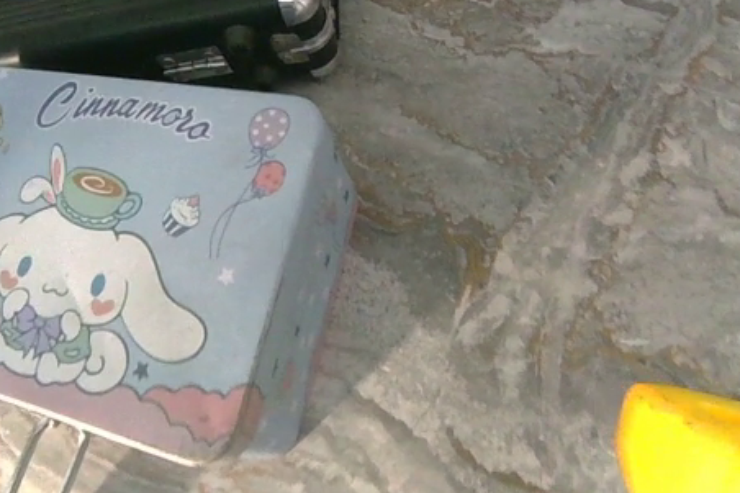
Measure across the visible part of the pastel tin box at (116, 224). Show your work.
Physical span ≈ 12.8 cm
Edges: (66, 421), (152, 83)
Apparent span = √((152 - 66)² + (421 - 83)²) = 349 px
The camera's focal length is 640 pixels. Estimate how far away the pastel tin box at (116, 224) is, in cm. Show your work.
Distance from the camera = focal length · physical span / apparent span = 640 · 12.8 / 349 = 23.5 cm
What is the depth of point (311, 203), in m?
0.227
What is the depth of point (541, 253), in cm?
26.2
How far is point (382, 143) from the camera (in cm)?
30.2
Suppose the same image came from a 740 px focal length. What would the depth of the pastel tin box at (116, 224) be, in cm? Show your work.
Distance from the camera = focal length · physical span / apparent span = 740 · 12.8 / 349 = 27.1 cm
